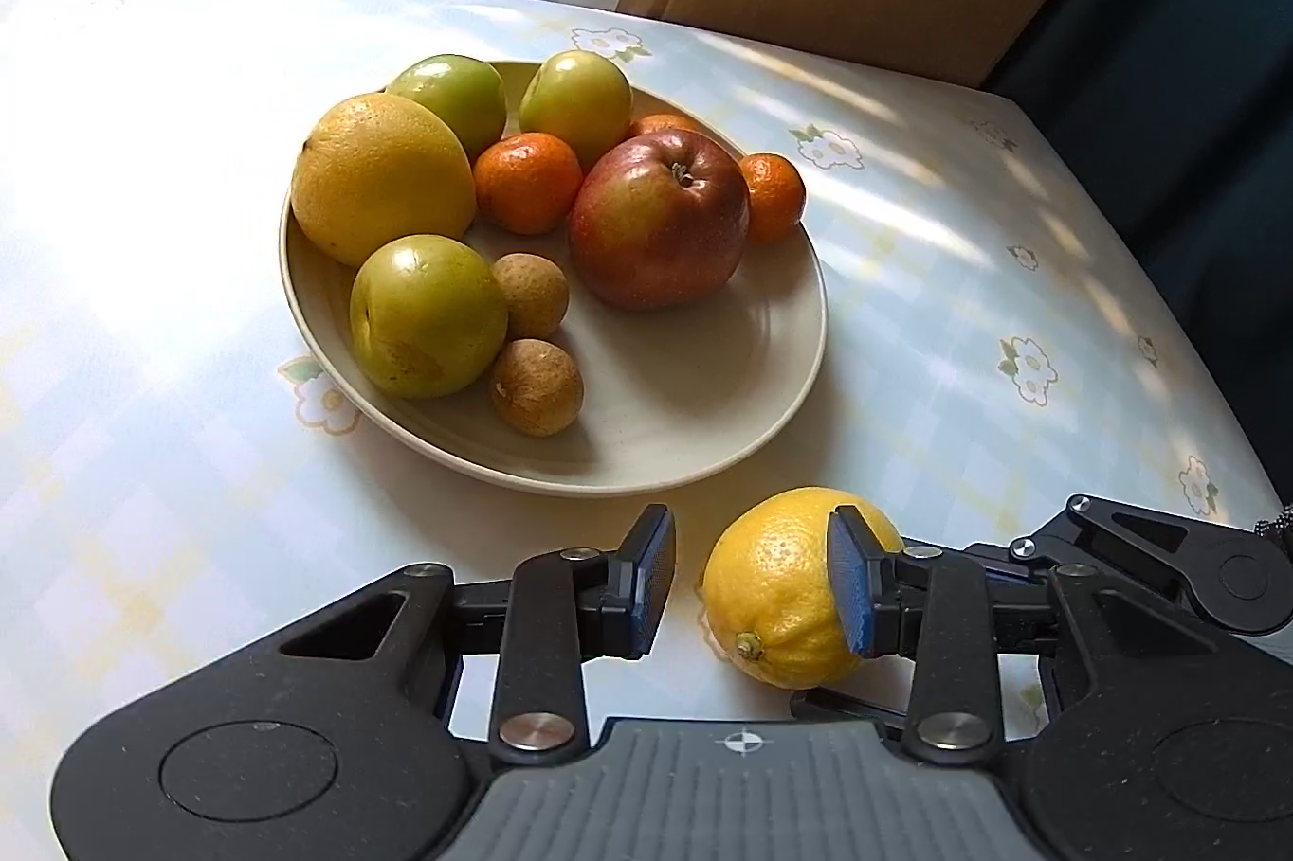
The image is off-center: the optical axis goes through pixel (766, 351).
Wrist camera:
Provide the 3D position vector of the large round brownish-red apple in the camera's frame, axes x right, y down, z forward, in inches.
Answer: (-1.0, -1.8, 8.4)
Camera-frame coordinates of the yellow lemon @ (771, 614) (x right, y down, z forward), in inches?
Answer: (0.2, 2.3, 6.0)
